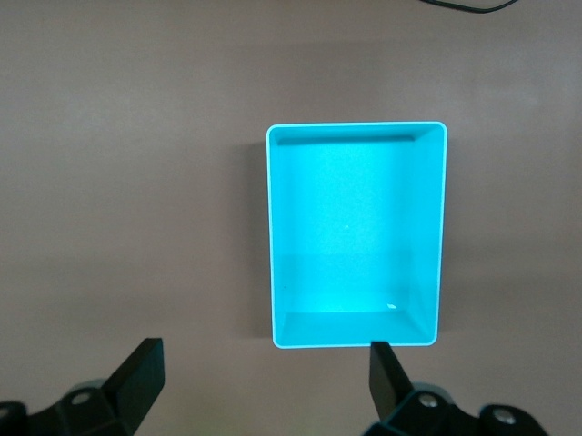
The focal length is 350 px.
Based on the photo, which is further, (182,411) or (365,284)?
(182,411)

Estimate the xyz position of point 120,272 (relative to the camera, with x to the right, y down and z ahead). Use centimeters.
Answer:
(-29.4, 8.9, 59.4)

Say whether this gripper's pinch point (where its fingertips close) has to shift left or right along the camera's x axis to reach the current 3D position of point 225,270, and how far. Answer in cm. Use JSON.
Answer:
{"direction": "left", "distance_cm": 10.4}

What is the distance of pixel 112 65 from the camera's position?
54.5cm

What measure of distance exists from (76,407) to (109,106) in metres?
0.560

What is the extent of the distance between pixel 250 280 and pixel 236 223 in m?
0.098

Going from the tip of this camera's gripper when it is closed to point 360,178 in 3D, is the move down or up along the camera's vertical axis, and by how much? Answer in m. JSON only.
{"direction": "up", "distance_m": 0.126}

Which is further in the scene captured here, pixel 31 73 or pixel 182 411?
pixel 182 411

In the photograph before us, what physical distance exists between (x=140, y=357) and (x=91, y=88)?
559 mm

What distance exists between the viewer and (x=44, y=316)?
23.89 inches

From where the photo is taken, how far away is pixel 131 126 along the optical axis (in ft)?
1.833

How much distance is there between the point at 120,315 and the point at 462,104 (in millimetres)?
665

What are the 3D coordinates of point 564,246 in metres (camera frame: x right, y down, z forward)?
(0.449, 0.045, 0.578)

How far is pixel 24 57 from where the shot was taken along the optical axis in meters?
0.545

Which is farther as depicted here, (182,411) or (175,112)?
(182,411)

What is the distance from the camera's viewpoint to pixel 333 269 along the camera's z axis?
58.8 centimetres

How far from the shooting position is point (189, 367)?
61.8 cm

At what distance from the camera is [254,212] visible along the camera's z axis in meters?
0.577

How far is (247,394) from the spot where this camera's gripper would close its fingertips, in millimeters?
530

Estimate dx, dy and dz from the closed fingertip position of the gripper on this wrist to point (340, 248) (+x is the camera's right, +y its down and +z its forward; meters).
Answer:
(0.089, -0.012, 0.418)

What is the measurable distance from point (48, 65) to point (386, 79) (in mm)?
528

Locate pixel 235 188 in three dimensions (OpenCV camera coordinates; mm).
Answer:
(-95, -50, 572)

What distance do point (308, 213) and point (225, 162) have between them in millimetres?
158

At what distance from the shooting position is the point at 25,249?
59.0 cm

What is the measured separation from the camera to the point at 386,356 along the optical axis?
0.131 meters
